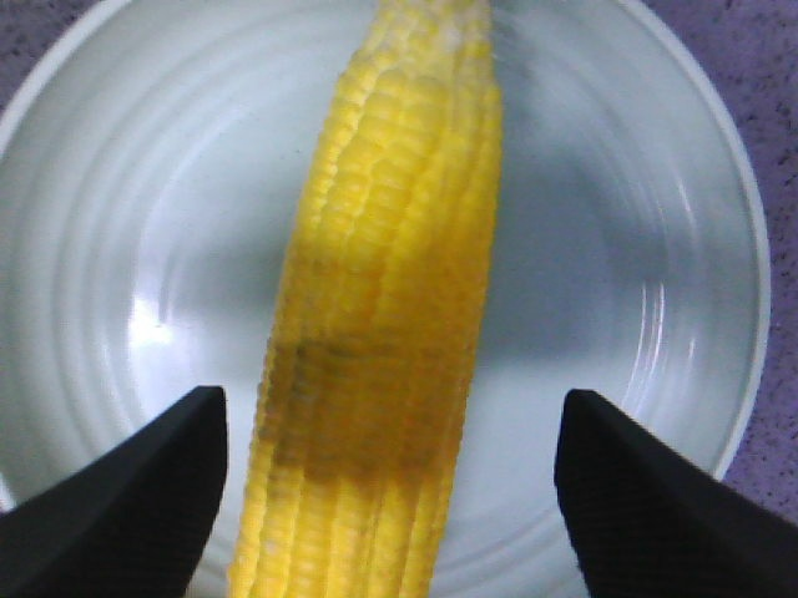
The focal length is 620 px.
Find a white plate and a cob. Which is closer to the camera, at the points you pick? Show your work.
White plate: pixel (158, 136), depth ≈ 14.9 cm
Cob: pixel (364, 389), depth ≈ 12.2 cm
Depths: 12.2 < 14.9
Closer to the camera: cob
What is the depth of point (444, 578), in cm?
18.8
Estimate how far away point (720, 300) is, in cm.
17.3
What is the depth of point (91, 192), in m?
0.149
